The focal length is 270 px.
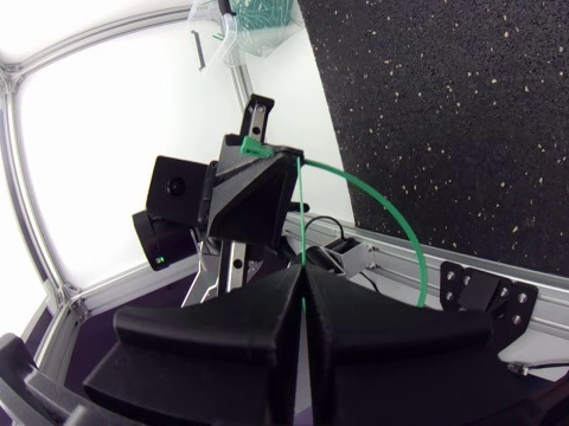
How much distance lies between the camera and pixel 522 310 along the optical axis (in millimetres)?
228

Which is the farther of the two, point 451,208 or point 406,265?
point 406,265

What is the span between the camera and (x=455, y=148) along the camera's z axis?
28.6 centimetres

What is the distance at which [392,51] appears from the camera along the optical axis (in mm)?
302

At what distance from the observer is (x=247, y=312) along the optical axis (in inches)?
2.11

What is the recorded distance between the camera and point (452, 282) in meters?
0.329

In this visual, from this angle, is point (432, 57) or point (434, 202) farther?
point (434, 202)

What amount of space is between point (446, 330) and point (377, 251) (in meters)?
0.468

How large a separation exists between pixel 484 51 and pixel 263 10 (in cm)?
38.6

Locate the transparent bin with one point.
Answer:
(211, 28)

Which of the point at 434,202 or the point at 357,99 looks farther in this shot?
the point at 357,99

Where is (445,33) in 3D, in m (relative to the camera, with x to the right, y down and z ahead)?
(0.187, -0.213, 0.224)

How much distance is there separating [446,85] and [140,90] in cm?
75.3

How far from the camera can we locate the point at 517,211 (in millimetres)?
234

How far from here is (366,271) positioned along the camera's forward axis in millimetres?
598

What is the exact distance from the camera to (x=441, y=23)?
0.220 meters

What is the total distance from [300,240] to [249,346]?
778mm

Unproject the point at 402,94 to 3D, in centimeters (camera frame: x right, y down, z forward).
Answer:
(16.3, -16.6, 32.4)
